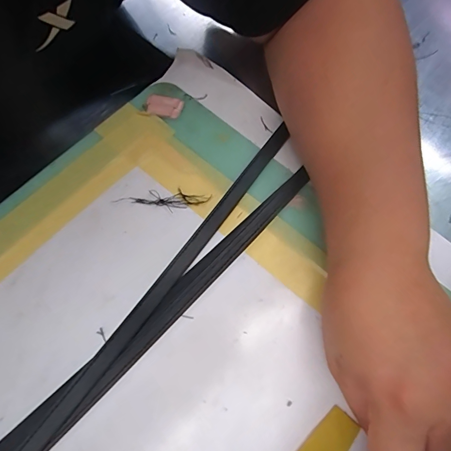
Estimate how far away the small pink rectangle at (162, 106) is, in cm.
31.7
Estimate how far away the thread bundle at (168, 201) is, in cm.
28.5
